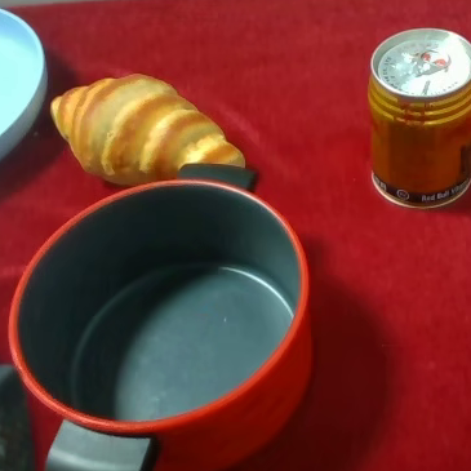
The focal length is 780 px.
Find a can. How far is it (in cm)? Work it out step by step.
Location: (425, 83)
Opposite edges: (424, 29), (424, 207)
Size in pixels = 207 - 29 = 178 px
Actual size ≈ 10.8 cm
Distance from the camera = focal length · actual size / size in pixels = 780 · 10.8 / 178 = 47.3 cm
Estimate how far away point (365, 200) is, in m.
0.502
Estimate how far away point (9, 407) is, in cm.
10.2
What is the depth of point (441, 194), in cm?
48.5
